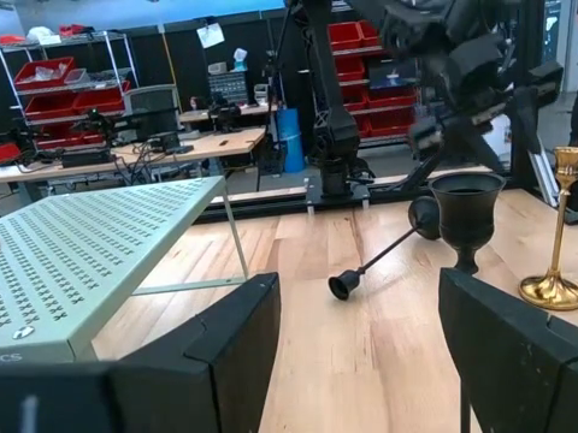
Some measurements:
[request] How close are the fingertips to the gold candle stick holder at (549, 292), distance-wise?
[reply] 0.383 metres
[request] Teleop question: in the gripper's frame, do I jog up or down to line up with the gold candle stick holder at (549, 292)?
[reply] down
